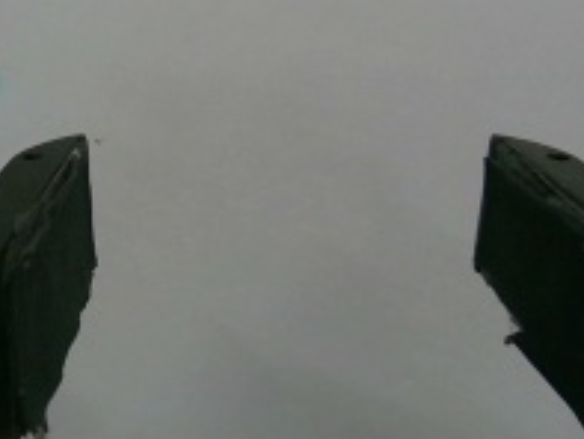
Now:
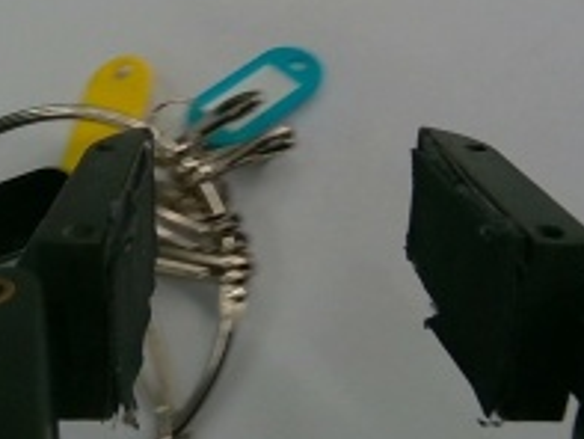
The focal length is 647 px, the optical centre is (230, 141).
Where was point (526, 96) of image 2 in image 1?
[205, 55]
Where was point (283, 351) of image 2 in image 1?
out of view
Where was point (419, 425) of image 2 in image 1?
[82, 402]
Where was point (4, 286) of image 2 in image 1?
on the gripper
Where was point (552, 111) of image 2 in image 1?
[232, 63]
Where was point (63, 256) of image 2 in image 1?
on the gripper
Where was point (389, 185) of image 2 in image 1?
hidden
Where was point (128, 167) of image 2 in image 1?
on the gripper
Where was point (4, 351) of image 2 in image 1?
on the gripper
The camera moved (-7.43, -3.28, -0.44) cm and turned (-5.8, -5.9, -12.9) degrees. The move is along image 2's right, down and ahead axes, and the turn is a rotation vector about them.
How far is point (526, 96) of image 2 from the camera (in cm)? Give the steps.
Same point in image 1: (205, 55)
Lens distortion: small
With the camera's turn undone = (205, 55) rotated by (5.8, 5.9, 12.9) degrees = (299, -9)
Shift in x = 299 - 526 = -227 px
Pixels from centre = 299 - 230 = 69 px
Depth = (focal length · move right - pixels from centre · move ahead) / shift = (647 · (-7.43) - 69 · (-0.44)) / (-227) = (-4807.21 - (-30.36)) / (-227) = -4776.85 / (-227) = 21.0 cm
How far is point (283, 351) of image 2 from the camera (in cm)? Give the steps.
Same point in image 1: out of view, so can't triangulate
Depth ≈ 16.2 cm
